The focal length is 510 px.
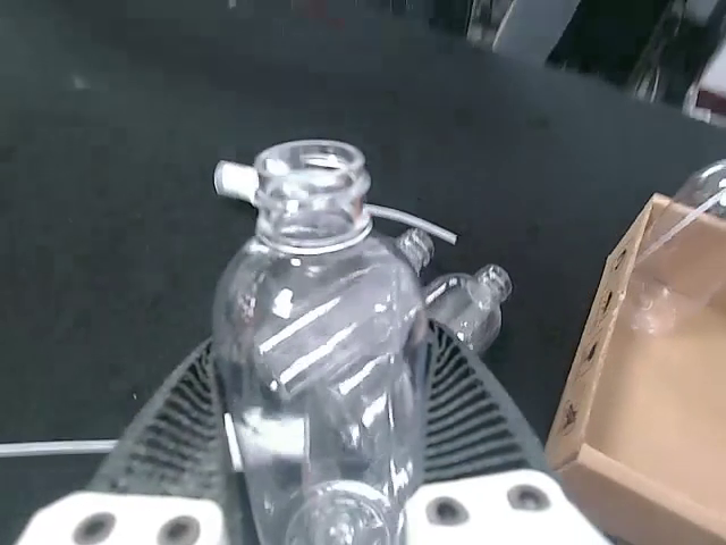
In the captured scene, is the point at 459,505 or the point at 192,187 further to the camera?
the point at 192,187

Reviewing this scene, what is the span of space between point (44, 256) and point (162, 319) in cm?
8.6

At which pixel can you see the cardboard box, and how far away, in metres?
[653,375], 0.283 metres

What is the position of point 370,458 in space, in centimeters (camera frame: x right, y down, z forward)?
(0.4, 4.9, 13.2)

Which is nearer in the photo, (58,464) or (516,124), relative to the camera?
(58,464)

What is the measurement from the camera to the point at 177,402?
122 millimetres

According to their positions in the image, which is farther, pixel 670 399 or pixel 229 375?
pixel 670 399

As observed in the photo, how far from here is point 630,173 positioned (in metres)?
0.360

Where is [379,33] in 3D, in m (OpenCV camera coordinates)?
(0.021, -0.205, 0.456)

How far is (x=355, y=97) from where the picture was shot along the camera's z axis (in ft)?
1.317

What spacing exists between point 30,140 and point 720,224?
424 millimetres

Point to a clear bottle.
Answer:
(317,329)

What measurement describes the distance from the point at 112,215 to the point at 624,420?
31.0 cm

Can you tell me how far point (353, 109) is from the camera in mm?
392

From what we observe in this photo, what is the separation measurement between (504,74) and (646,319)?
233 millimetres

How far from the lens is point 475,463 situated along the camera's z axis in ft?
0.351

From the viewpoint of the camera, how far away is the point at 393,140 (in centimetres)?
37.4

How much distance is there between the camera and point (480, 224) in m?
0.329

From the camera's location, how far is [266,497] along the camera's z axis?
136 mm
